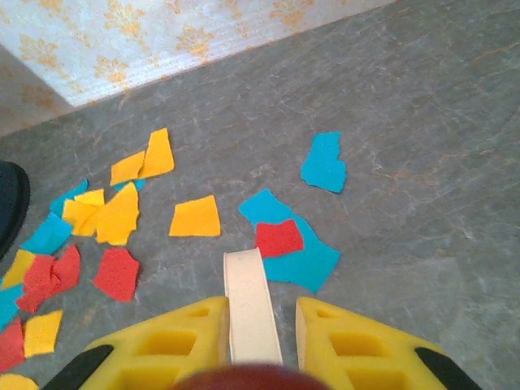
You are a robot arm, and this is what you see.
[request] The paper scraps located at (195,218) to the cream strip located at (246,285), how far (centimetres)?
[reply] Looks like 21.0 centimetres.
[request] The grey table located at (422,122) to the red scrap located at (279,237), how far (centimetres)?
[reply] Looks like 19.4 centimetres.
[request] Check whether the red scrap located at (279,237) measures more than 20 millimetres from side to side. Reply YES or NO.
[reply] YES
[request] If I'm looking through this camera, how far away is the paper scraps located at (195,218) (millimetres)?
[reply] Depth: 362 millimetres.
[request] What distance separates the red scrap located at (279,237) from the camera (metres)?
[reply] Roughly 0.321 metres.
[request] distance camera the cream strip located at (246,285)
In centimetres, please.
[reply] Roughly 16.3 centimetres from the viewpoint.
